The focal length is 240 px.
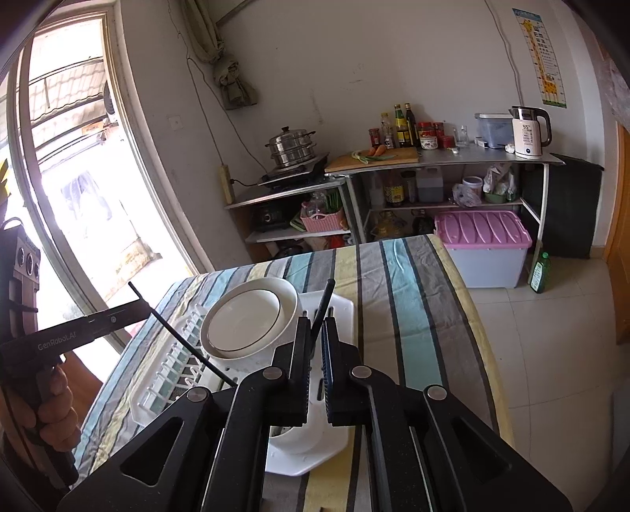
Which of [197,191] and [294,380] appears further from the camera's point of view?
[197,191]

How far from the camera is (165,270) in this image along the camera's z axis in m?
2.719

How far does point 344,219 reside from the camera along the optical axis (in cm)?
121.1

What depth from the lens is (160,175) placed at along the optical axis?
3.305 ft

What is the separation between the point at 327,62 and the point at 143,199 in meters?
1.352

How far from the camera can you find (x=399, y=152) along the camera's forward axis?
41.95 inches

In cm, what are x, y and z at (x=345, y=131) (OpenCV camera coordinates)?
(19.6, -81.8, 132.3)

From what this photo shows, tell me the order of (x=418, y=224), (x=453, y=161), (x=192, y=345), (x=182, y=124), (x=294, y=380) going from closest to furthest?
(x=294, y=380)
(x=192, y=345)
(x=453, y=161)
(x=182, y=124)
(x=418, y=224)

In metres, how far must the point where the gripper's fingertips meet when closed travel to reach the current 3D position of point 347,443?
0.182

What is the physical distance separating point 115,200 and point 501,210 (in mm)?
3631

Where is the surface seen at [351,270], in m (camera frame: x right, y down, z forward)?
(0.073, 0.011, 0.464)

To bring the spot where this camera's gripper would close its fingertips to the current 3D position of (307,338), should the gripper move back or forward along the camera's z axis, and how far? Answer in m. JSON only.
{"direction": "back", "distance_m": 0.028}

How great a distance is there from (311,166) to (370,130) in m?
0.470

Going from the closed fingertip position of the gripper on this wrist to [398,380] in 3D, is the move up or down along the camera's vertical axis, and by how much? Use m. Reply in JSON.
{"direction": "down", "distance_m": 0.104}

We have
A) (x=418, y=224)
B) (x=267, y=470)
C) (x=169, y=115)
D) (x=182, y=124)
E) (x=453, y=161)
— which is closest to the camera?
(x=267, y=470)

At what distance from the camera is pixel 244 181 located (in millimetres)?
1486

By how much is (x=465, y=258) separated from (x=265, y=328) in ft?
3.576

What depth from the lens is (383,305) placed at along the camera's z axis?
1.201 feet

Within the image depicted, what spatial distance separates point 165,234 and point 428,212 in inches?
61.73

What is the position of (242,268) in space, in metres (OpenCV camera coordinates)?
(-0.181, 0.009, 0.604)

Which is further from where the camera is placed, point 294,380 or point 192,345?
point 192,345

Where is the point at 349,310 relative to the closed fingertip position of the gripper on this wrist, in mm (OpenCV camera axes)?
(54, 32, 230)

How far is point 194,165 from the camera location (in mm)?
1132

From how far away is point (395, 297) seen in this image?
0.371 m

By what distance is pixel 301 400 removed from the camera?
0.068m

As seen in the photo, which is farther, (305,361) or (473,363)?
(473,363)

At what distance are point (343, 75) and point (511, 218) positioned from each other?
50.36 inches
